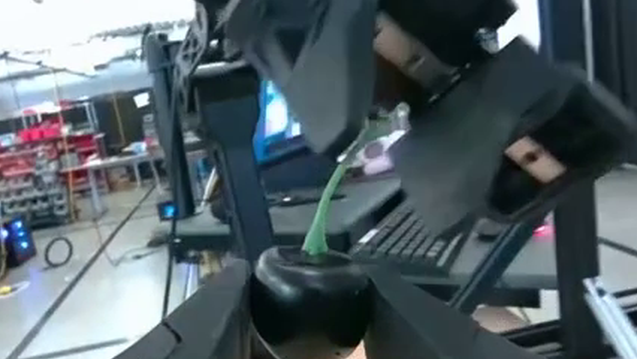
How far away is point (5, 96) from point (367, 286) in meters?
5.272

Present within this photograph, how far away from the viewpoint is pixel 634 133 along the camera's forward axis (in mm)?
185

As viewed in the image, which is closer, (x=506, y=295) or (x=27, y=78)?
(x=506, y=295)

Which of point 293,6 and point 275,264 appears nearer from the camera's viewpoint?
point 275,264

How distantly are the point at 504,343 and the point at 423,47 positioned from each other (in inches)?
4.89

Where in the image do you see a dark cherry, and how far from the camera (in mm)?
[305,305], 86 mm

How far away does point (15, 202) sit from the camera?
4426 millimetres

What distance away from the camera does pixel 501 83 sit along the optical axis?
15.7 cm

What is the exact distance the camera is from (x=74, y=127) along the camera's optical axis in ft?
15.234

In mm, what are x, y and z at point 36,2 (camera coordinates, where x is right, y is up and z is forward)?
(-2508, 1582, 4075)

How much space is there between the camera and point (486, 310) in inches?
29.21

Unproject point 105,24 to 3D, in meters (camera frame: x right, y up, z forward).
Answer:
(-2.027, 1.472, 4.432)

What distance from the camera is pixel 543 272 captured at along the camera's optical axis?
0.689m

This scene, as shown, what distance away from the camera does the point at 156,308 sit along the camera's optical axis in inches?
116.09

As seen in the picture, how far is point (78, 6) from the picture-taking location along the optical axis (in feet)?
13.976

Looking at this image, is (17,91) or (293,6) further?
(17,91)

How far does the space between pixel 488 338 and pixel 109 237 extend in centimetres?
492.3
